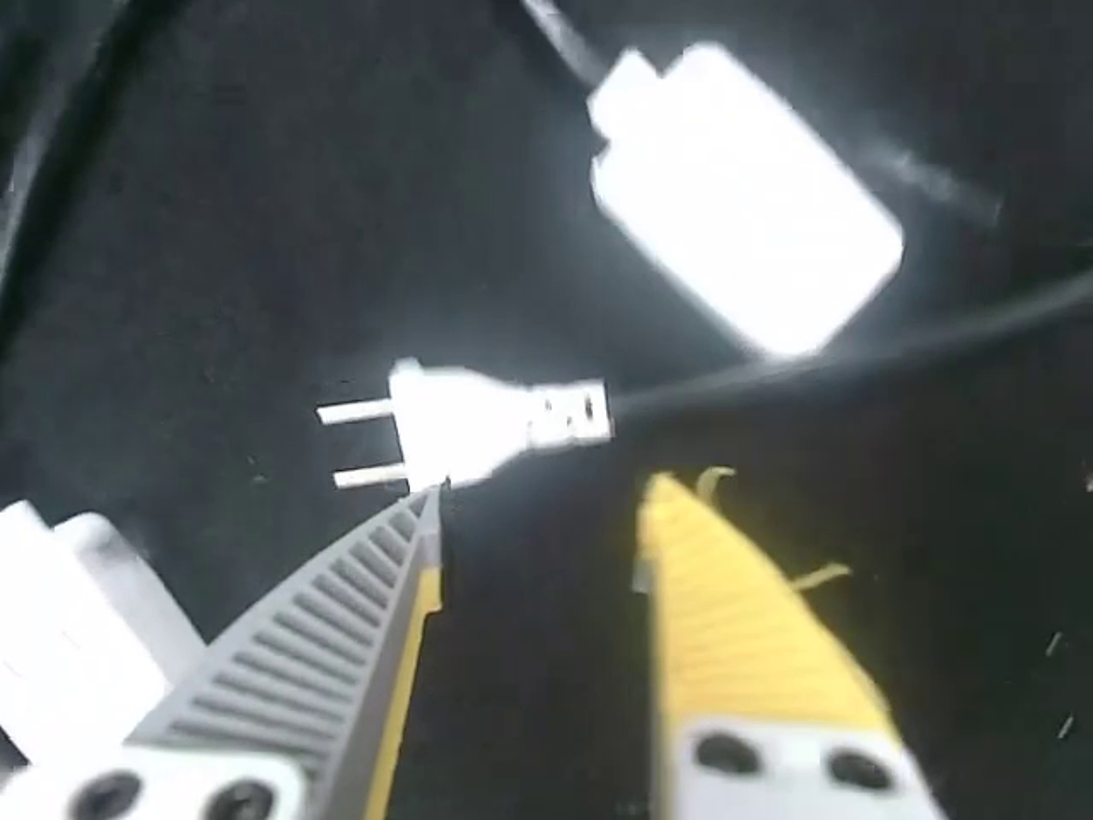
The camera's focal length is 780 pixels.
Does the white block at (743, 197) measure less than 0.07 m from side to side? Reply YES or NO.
YES

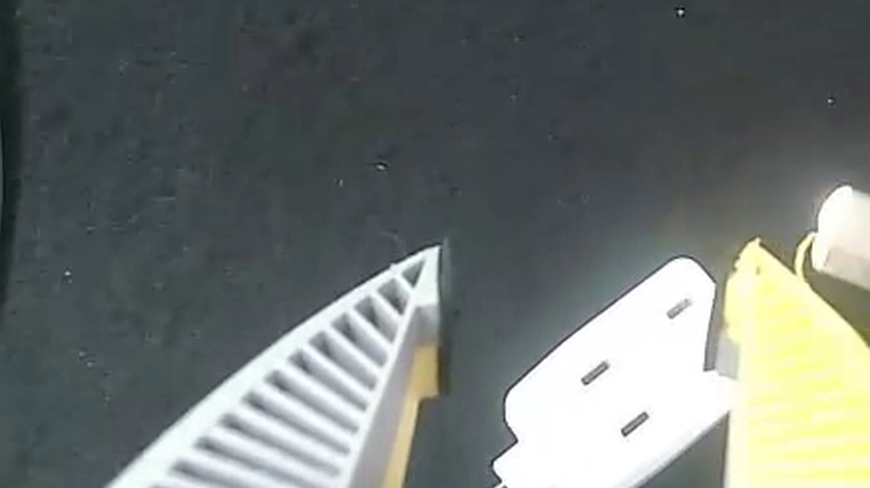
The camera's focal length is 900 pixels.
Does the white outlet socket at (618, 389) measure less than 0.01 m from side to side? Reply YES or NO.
NO

